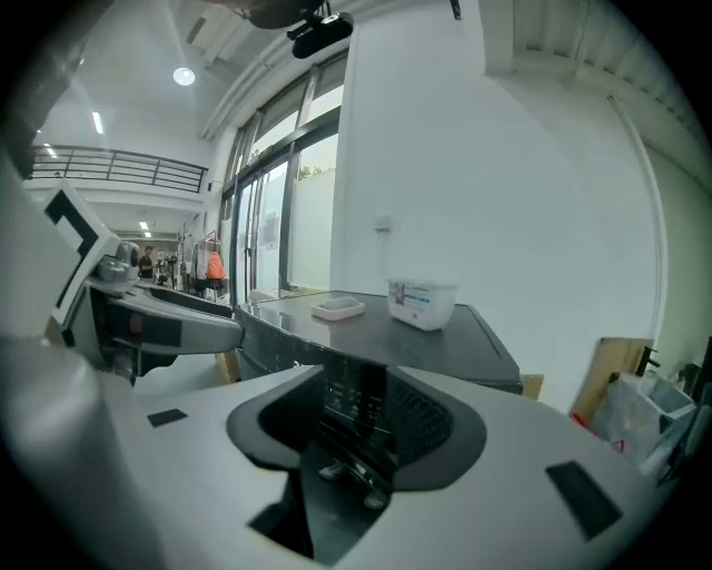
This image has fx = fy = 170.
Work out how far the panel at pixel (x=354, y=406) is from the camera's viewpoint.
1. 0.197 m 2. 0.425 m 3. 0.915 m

1

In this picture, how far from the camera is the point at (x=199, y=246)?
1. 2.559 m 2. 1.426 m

1

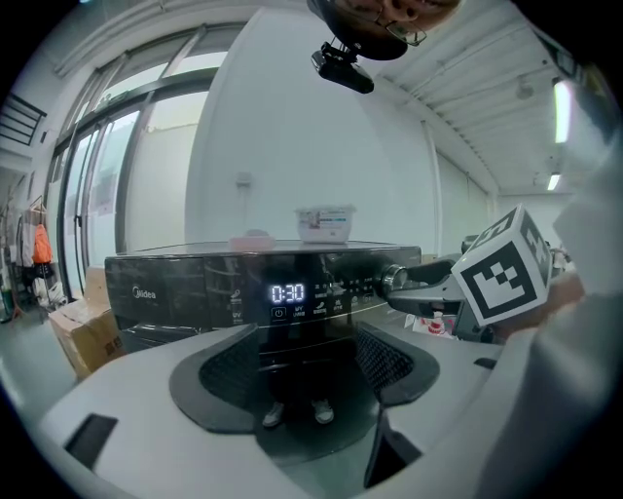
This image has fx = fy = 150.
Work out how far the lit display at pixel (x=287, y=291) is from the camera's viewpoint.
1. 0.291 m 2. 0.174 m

2

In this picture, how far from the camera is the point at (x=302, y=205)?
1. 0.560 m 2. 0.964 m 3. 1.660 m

2

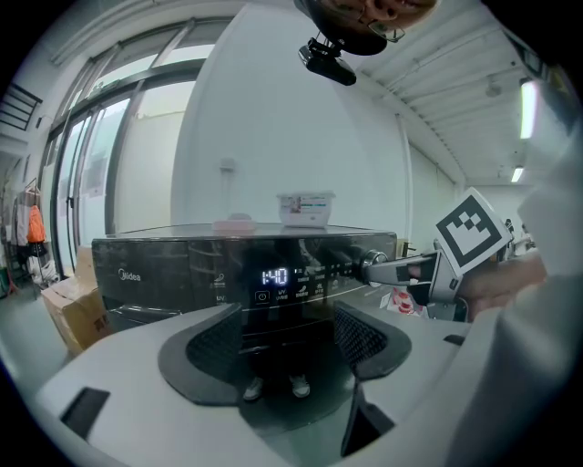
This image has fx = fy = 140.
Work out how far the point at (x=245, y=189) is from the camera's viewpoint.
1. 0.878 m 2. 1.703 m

1

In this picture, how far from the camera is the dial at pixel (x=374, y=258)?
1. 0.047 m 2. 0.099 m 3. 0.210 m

3

